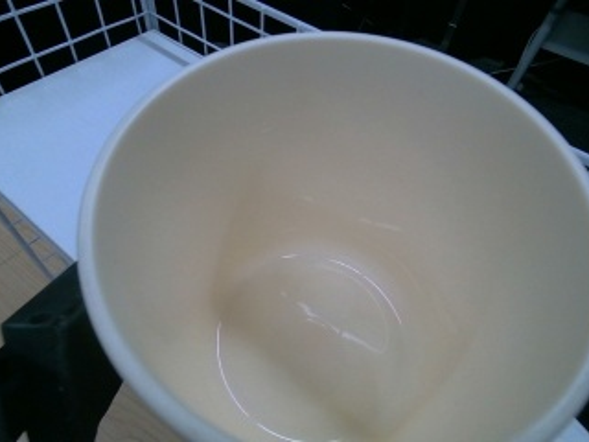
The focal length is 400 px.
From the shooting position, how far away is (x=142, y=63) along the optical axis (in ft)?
0.854

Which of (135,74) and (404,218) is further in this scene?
(135,74)

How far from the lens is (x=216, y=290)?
0.125 m

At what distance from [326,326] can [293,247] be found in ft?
0.099

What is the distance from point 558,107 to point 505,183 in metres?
2.019

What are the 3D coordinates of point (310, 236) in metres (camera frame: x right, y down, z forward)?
(0.005, 0.006, 0.141)

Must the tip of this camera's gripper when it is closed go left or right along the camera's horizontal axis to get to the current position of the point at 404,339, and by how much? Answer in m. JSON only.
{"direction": "right", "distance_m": 0.027}

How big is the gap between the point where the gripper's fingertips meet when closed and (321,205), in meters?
0.023

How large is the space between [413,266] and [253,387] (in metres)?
0.060

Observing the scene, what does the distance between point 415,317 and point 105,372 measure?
86 millimetres

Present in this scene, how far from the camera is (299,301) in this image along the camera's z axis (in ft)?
0.440

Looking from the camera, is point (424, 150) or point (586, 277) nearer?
point (586, 277)

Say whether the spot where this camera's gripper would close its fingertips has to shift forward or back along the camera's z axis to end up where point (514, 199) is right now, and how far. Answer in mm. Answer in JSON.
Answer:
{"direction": "back", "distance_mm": 24}

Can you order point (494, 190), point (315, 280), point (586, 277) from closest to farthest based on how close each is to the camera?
point (586, 277) → point (494, 190) → point (315, 280)

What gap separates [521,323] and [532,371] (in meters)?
0.014

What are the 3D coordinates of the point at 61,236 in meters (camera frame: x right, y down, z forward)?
(-0.104, 0.007, 0.176)

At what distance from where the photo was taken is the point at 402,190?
116 millimetres

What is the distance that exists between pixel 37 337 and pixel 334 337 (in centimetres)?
8.6

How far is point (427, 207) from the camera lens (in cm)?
11.1

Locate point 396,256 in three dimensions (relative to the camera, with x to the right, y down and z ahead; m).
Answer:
(0.033, 0.012, 0.129)

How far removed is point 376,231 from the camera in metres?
0.131

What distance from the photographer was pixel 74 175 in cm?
19.8

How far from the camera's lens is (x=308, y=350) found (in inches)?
4.85

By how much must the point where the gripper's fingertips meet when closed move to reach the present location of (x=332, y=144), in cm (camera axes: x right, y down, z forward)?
(0.5, -2.8, 0.2)

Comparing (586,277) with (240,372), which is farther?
(240,372)

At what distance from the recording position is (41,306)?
0.210 ft

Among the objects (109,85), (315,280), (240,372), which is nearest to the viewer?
(240,372)
